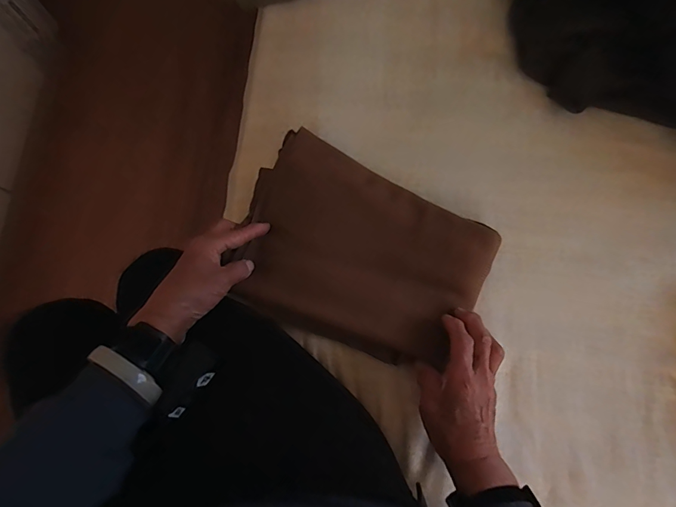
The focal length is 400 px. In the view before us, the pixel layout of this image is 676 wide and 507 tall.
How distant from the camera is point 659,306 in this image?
0.513m

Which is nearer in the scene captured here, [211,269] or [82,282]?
[211,269]

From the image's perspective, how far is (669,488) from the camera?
0.472 metres

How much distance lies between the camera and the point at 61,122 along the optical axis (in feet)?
3.353

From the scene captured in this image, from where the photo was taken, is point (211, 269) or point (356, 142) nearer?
point (211, 269)

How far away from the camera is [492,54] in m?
0.563

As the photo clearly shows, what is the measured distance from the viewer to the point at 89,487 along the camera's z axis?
13.38 inches

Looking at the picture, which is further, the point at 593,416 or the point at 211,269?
the point at 593,416

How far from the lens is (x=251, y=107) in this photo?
1.865 feet

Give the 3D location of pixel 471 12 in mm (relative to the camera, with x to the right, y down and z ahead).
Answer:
(192, -347, 575)

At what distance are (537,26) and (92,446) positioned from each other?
2.329ft

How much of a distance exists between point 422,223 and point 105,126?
3.165ft

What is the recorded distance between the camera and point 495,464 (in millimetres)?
385

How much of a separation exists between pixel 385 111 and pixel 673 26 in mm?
360

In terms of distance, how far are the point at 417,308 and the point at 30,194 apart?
3.304 feet

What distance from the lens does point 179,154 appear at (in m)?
1.142

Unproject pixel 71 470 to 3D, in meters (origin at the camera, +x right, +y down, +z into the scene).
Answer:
(-0.217, 0.177, 0.336)

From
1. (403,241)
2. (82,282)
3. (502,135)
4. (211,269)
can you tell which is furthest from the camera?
(82,282)

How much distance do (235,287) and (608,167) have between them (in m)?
0.515

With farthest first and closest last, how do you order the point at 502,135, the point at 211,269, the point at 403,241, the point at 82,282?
the point at 82,282, the point at 502,135, the point at 403,241, the point at 211,269

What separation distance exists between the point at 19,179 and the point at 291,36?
0.837m

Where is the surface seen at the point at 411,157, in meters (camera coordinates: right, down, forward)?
(0.100, -0.130, 0.539)

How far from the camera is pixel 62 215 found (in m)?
1.035
